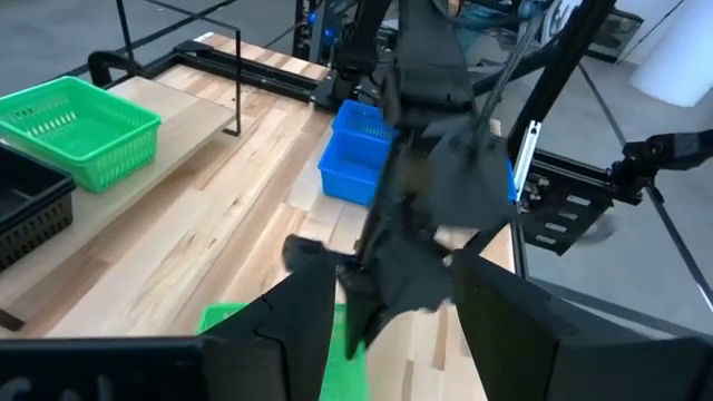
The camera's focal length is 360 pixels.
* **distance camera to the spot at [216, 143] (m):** 0.61
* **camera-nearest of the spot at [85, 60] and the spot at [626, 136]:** spot at [85, 60]
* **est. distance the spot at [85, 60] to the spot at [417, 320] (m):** 2.74
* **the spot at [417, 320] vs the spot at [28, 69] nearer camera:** spot at [417, 320]
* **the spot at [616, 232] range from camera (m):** 2.22
